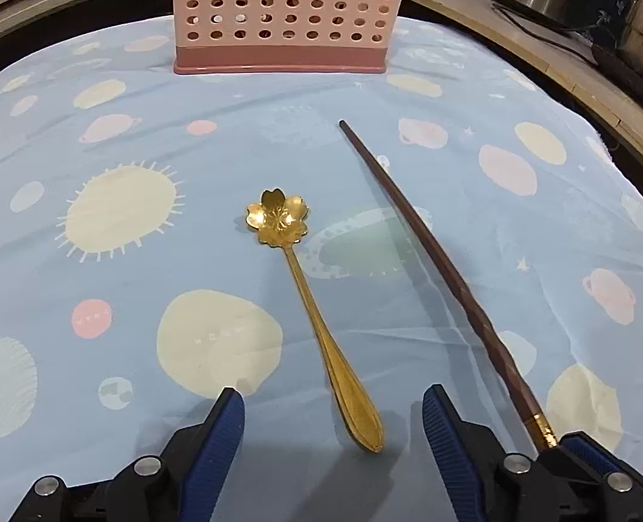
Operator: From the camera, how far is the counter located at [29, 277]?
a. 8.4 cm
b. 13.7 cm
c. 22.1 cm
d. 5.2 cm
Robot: b.
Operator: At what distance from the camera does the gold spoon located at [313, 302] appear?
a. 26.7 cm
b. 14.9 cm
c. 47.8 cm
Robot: b.
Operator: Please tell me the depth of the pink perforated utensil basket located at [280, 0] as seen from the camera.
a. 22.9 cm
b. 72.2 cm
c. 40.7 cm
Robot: a.
